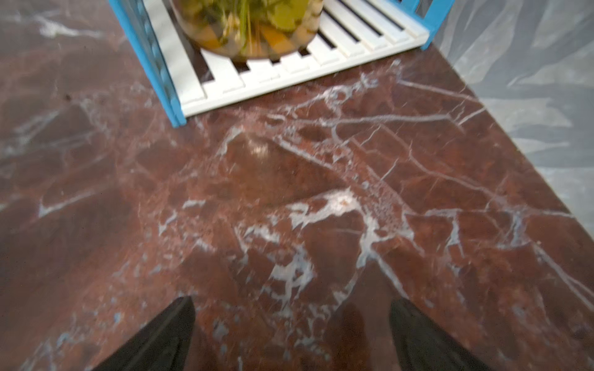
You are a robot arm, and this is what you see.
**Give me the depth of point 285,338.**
111 millimetres

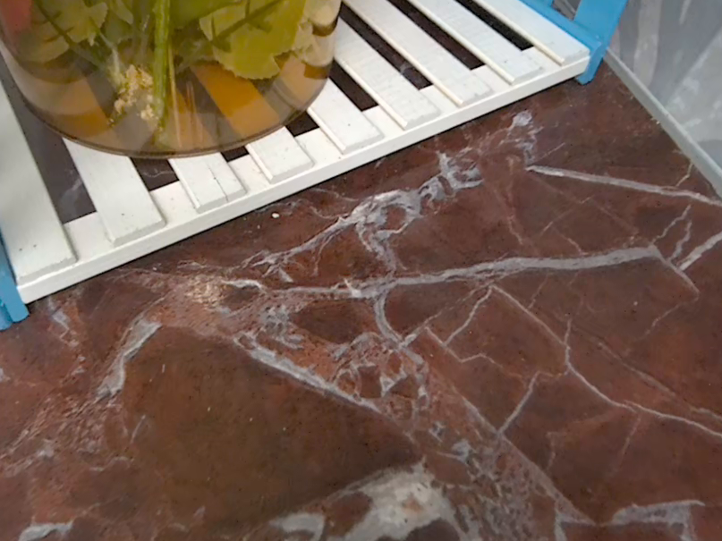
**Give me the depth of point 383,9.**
306 millimetres

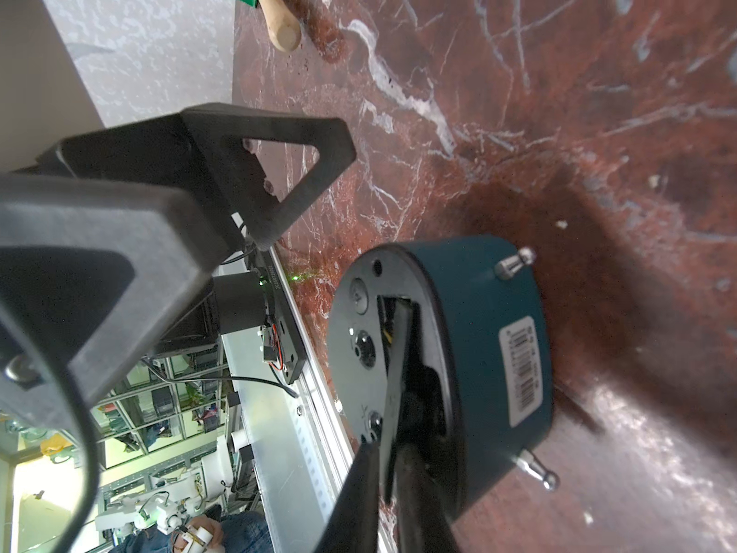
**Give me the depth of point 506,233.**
118 millimetres

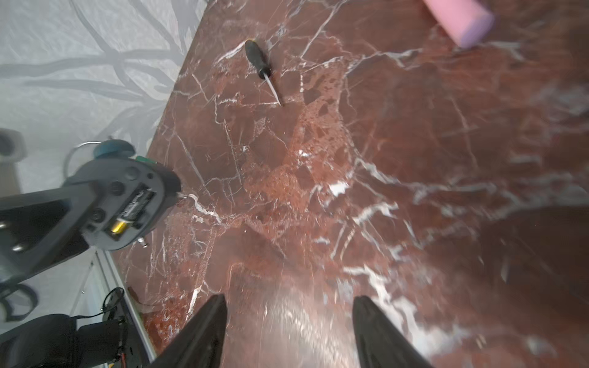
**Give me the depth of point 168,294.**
355 millimetres

